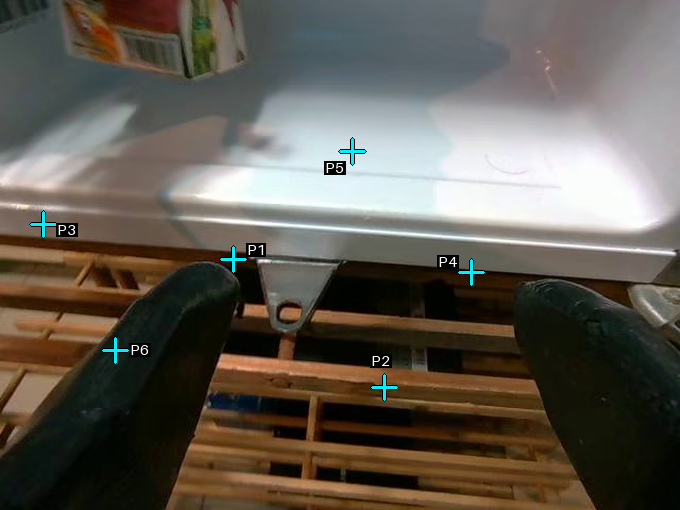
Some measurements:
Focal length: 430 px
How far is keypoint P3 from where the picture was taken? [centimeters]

It's roughly 21.5 centimetres from the lens.

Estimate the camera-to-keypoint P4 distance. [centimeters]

Estimated at 21.9 centimetres.

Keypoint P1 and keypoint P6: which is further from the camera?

It would be keypoint P1.

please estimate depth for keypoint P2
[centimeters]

Roughly 18.1 centimetres from the viewpoint.

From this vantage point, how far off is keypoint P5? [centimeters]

Maybe 22.6 centimetres.

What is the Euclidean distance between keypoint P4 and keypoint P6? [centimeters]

I'd say 18.6 centimetres.

